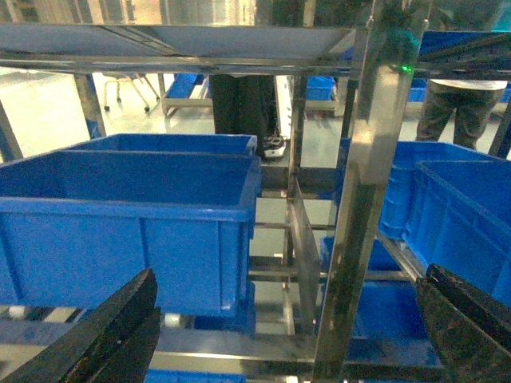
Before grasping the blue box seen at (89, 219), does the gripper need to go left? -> yes
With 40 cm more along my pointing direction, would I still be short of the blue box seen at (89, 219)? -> no
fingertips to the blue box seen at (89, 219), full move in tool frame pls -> left 22.6 cm, then down 15.9 cm, then forward 26.4 cm
